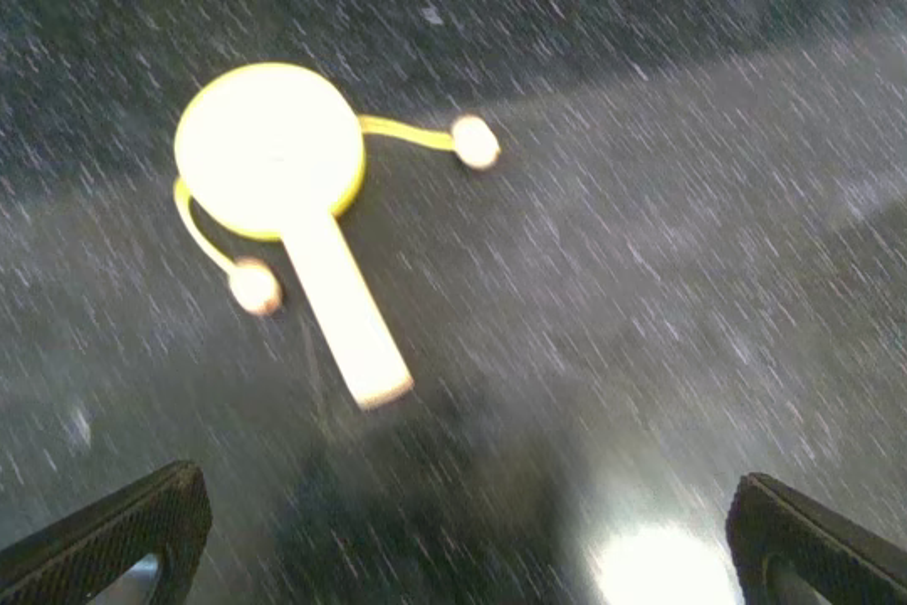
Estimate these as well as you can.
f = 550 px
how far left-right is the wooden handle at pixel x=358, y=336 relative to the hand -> 2.8 centimetres to the left
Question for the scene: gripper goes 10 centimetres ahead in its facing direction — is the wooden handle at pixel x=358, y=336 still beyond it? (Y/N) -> N
